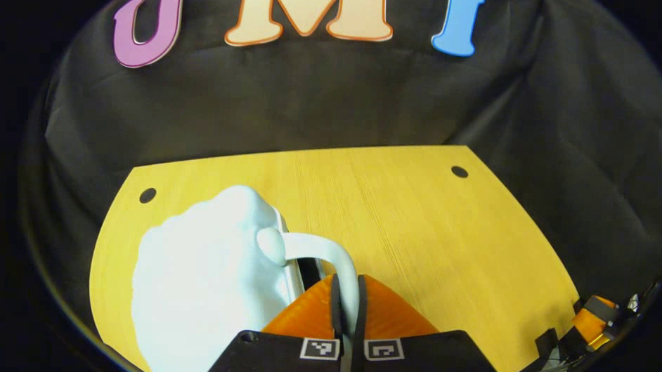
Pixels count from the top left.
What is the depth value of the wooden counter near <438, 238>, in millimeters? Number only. 388
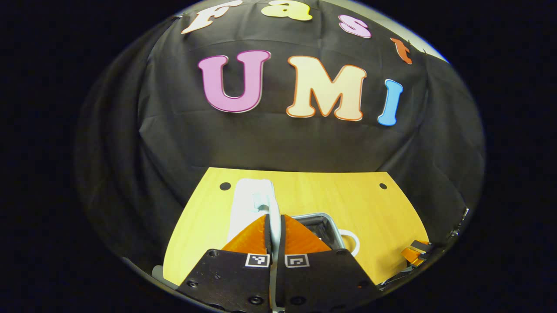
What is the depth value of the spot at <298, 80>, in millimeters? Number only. 464
